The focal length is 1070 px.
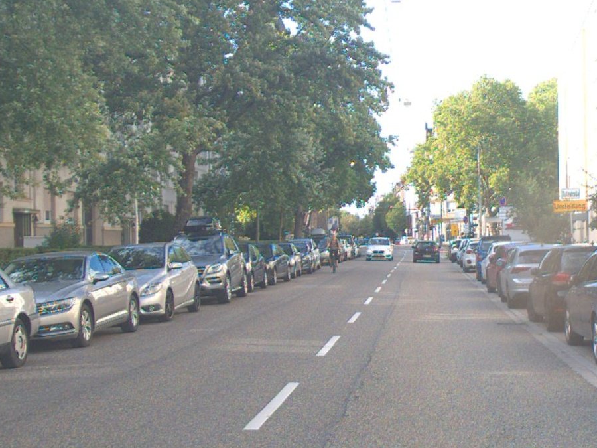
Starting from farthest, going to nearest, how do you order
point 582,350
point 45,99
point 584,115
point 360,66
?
point 584,115
point 360,66
point 45,99
point 582,350

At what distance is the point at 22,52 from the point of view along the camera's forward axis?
26.4 meters

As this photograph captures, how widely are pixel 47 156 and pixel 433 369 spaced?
1282 centimetres

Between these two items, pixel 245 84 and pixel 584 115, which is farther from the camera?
pixel 584 115

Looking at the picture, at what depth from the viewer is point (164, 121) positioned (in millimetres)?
42862

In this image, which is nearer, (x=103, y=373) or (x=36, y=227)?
(x=103, y=373)

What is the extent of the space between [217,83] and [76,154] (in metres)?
20.6

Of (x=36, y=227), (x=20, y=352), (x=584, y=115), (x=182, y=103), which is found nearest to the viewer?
(x=20, y=352)

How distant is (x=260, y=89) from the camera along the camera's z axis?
45.3 metres

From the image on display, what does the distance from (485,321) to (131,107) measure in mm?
24710

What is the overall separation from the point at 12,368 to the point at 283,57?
39.2 metres

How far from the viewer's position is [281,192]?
68481 millimetres

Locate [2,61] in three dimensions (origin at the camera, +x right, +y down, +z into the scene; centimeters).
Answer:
(-628, -331, 2391)

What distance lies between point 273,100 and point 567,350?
31.9 m

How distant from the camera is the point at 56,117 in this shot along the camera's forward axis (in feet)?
76.5

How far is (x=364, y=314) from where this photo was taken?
74.4ft

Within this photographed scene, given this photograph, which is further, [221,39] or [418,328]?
[221,39]

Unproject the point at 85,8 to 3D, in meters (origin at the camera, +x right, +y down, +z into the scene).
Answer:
(-4.39, -4.29, 23.12)

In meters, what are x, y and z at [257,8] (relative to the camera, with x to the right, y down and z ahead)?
(-1.66, -8.48, 45.02)

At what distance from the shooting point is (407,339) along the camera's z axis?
56.2ft

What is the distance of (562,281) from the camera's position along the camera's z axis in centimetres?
1822

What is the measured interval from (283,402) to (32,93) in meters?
14.4

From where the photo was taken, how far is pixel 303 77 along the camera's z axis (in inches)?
1994
